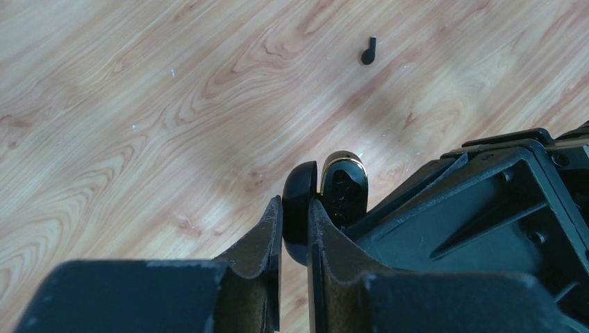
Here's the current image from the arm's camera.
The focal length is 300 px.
Q: Is pixel x=31, y=135 nearer the camera than pixel x=442, y=210 is?
A: nope
Q: Is pixel x=434, y=168 nearer the camera than pixel x=541, y=161 is?
A: nope
Q: Is pixel x=139, y=211 nearer the camera than pixel x=374, y=184 is?
A: yep
Q: In this image, is pixel x=531, y=114 over 920 millimetres away from the camera?
A: nope
Q: What is the distance between pixel x=374, y=184 and pixel x=139, y=211, measured point to point? Roughly is fine. Spell it out.
A: two hundred sixty-six millimetres
